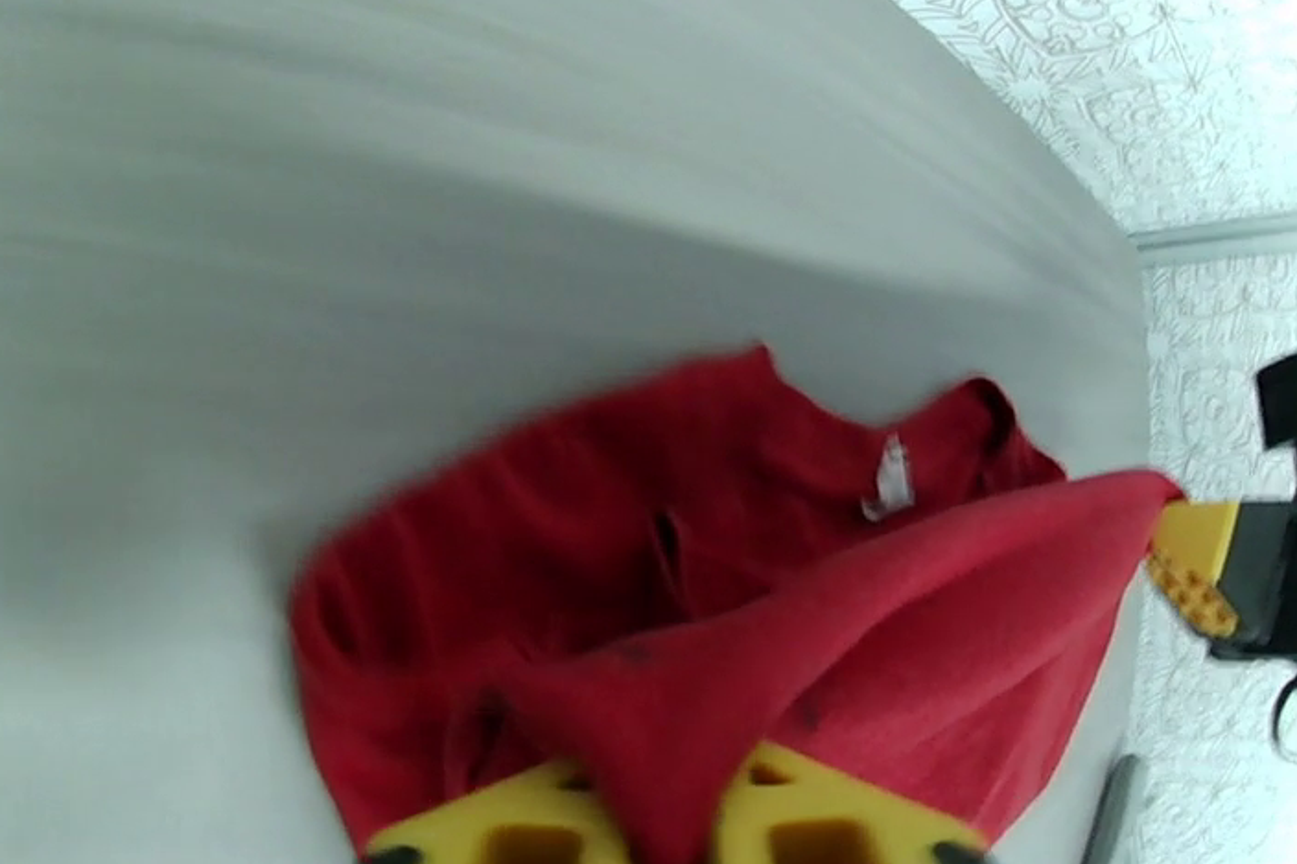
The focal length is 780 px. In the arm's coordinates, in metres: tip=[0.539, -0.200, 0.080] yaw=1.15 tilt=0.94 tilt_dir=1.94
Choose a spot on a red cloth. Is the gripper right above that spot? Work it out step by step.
Red cloth: pixel (651, 584)
Spot straight below the gripper: (432, 694)
Error right in the picture ≈ 0.054 m
Error up in the picture ≈ 0.019 m
Picture right, in the arm's axes = (cos(yaw), sin(yaw)) = (cos(1.15), sin(1.15)) = (0.408, 0.913)
Picture up, in the arm's axes = (-sin(yaw), cos(yaw)) = (-0.913, 0.408)
Move = error right * picture right + error up * picture up = 0.054 * (0.408, 0.913) + 0.019 * (-0.913, 0.408) = (0.005, 0.057) m
New position = tip + move = (0.539, -0.200) + (0.005, 0.057) = (0.544, -0.143) m
Distance to move = sqrt(0.005^2 + 0.057^2) = 0.057 m
Lined up (within 0.02 m)? 0.057 >= 0.02, so no
